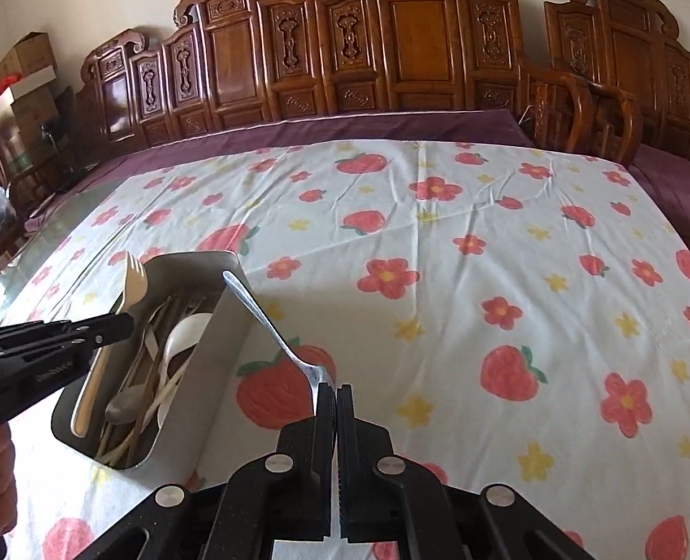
Pixel (179, 114) has a depth from the camera of 126.9 cm.
From the viewpoint of this photo, pixel (251, 89) is 116.3 cm away.
From the lens, pixel (452, 185) is about 44.1 cm away.
Pixel (512, 460) lies at roughly 18.4 cm from the camera.
Pixel (270, 342) appears at a camera distance of 28.5 cm.
The segment joining pixel (270, 342) and pixel (363, 31) has a length of 115.3 cm.
